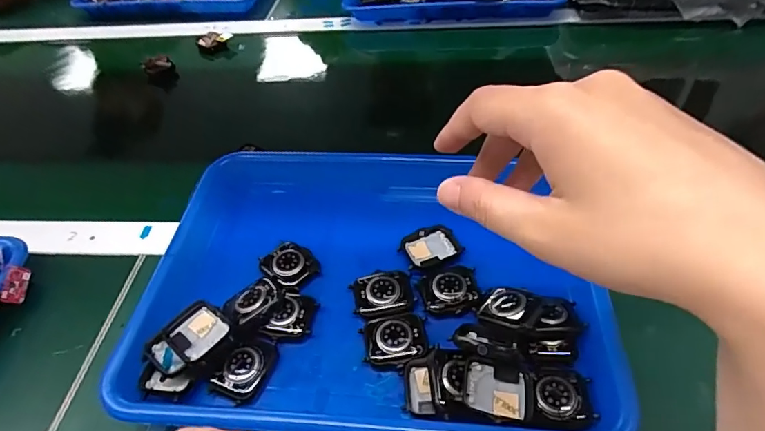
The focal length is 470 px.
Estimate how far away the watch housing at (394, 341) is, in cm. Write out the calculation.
Edge pixels: (364, 347), (426, 335)
Real size ≈ 4.3 cm
Size in the image = √((426 − 364)² + (347 − 335)²) = 63 px
Depth = focal length × real size ÷ size in the image = 470 × 4.3 ÷ 63 = 32.1 cm
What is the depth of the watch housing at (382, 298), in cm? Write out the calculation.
Edge pixels: (353, 299), (411, 287)
Real size ≈ 4.3 cm
Size in the image = √((411 − 353)² + (299 − 287)²) = 59 px
Depth = focal length × real size ÷ size in the image = 470 × 4.3 ÷ 59 = 34.3 cm
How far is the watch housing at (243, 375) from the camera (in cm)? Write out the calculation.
Edge pixels: (265, 339), (227, 397)
Real size ≈ 4.6 cm
Size in the image = √((265 − 227)² + (397 − 339)²) = 69 px
Depth = focal length × real size ÷ size in the image = 470 × 4.6 ÷ 69 = 31.3 cm
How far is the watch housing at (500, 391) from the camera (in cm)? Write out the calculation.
Edge pixels: (464, 391), (527, 391)
Real size ≈ 3.8 cm
Size in the image = 527 − 464 = 63 px
Depth = focal length × real size ÷ size in the image = 470 × 3.8 ÷ 63 = 28.3 cm
